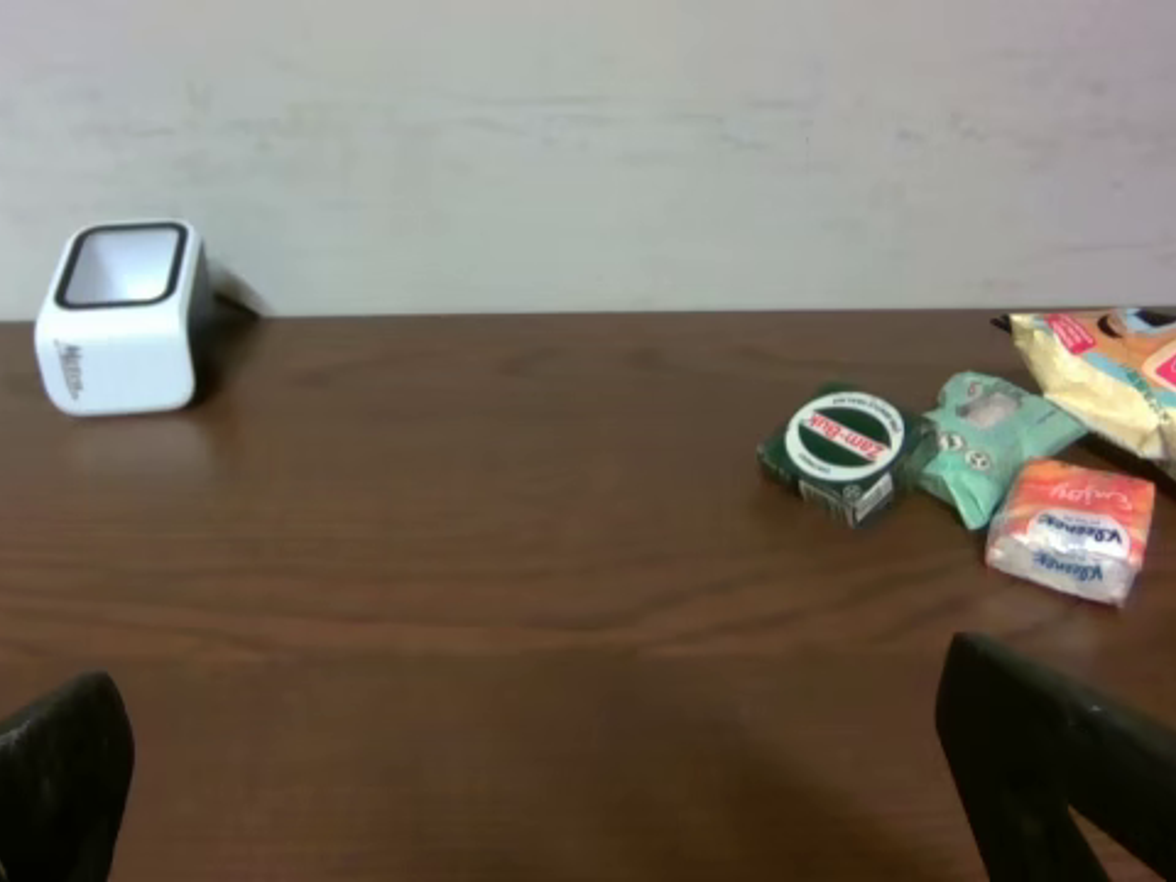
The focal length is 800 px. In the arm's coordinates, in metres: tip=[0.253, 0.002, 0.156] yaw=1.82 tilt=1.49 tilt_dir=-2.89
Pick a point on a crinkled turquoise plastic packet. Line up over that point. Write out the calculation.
Crinkled turquoise plastic packet: at (1000, 425)
Where the gripper would land: below the picture
Error right in the picture ~ 0.250 m
Error up in the picture ~ 0.298 m
Picture right, in the arm's axes = (cos(yaw), sin(yaw)) = (cos(1.82), sin(1.82)) = (-0.247, 0.969)
Picture up, in the arm's axes = (-sin(yaw), cos(yaw)) = (-0.969, -0.247)
Move = error right * picture right + error up * picture up = 0.250 * (-0.247, 0.969) + 0.298 * (-0.969, -0.247) = (-0.351, 0.169) m
Target = tip + move = (0.253, 0.002) + (-0.351, 0.169) = (-0.098, 0.171) m
Distance to move = sqrt((-0.351)**2 + 0.169**2) = 0.390 m
Lined up before moving (within 0.02 m)? 0.390 >= 0.02, so no
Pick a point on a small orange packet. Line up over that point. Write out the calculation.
Small orange packet: at (1071, 525)
Where the gripper would land: below the picture
Error right in the picture ~ 0.240 m
Error up in the picture ~ 0.216 m
Picture right, in the arm's axes = (cos(yaw), sin(yaw)) = (cos(1.82), sin(1.82)) = (-0.247, 0.969)
Picture up, in the arm's axes = (-sin(yaw), cos(yaw)) = (-0.969, -0.247)
Move = error right * picture right + error up * picture up = 0.240 * (-0.247, 0.969) + 0.216 * (-0.969, -0.247) = (-0.269, 0.179) m
Target = tip + move = (0.253, 0.002) + (-0.269, 0.179) = (-0.016, 0.181) m
Distance to move = sqrt((-0.269)**2 + 0.179**2) = 0.323 m
Lined up before moving (within 0.02 m)? 0.323 >= 0.02, so no
